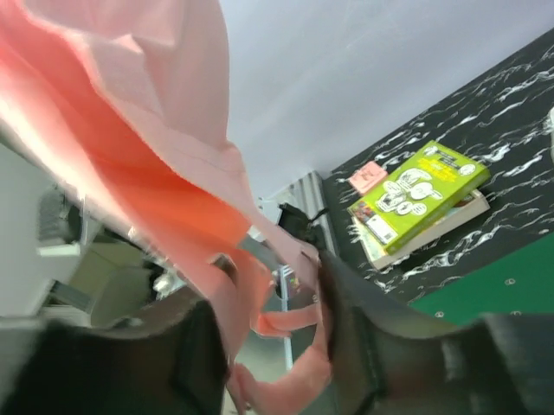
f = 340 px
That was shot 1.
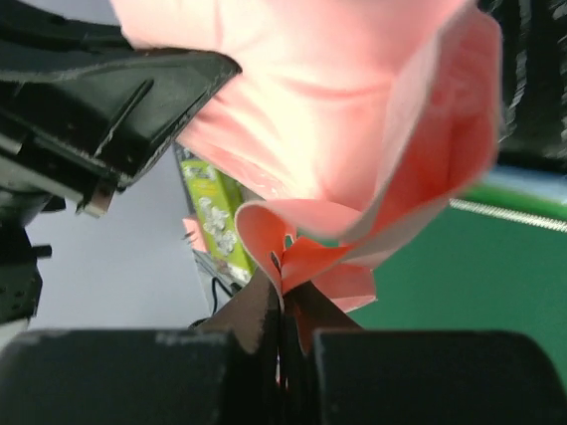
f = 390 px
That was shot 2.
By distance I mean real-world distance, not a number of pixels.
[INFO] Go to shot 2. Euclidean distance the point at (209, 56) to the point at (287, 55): 0.031 m
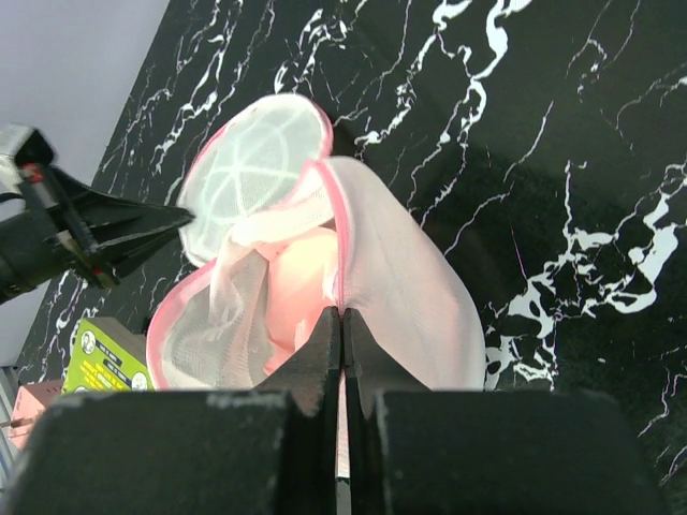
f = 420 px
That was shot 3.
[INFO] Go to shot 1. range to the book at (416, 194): 0.562 m
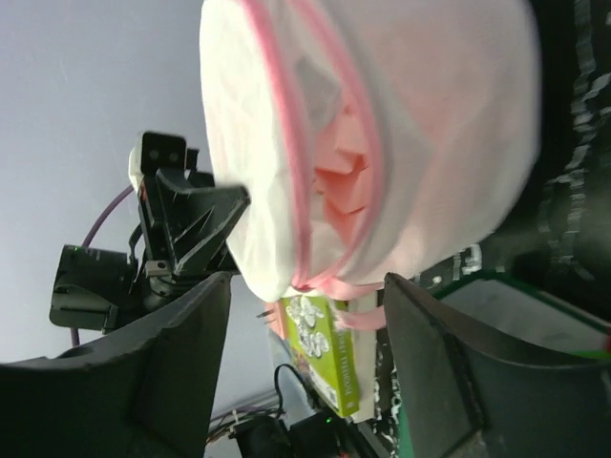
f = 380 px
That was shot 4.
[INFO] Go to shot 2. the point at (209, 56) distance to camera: 0.149 m
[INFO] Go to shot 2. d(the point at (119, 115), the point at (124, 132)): 0.011 m
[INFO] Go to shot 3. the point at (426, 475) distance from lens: 0.030 m
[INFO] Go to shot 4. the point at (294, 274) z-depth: 0.173 m
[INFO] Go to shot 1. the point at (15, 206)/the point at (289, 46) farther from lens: The point at (15, 206)
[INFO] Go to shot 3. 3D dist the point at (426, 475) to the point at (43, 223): 0.358 m
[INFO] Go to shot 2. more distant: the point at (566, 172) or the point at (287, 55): The point at (566, 172)
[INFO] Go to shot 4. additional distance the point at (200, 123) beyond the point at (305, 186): 0.439 m
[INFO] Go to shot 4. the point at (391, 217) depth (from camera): 0.164 m
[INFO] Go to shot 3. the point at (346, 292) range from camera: 0.142 m
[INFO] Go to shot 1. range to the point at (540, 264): 0.356 m
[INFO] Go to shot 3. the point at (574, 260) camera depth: 0.239 m
